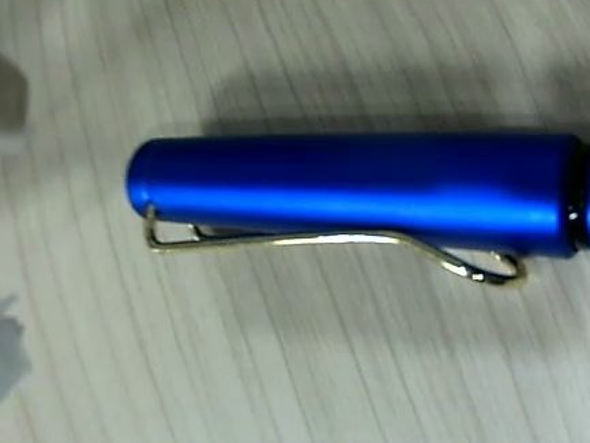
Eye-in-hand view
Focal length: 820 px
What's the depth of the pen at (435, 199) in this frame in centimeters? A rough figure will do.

About 9 cm

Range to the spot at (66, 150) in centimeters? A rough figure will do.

About 13 cm

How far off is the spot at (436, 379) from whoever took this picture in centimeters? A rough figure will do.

About 10 cm

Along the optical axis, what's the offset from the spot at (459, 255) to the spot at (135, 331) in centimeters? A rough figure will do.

About 3 cm

